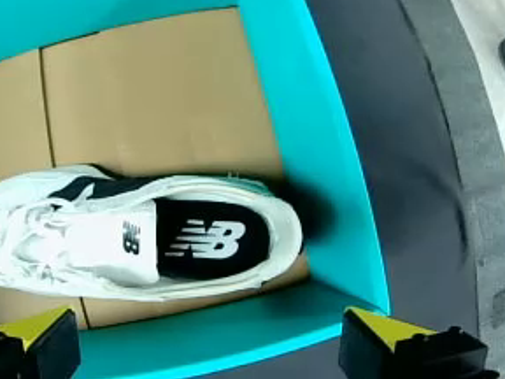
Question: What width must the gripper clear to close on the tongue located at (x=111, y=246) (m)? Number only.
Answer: 0.044

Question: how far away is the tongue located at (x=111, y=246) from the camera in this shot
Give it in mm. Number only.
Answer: 228

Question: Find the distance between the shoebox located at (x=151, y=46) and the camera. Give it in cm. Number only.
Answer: 34.2

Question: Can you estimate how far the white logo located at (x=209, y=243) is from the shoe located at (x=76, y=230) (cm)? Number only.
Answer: 10.1

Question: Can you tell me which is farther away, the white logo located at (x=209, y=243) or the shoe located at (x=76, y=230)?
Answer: white logo

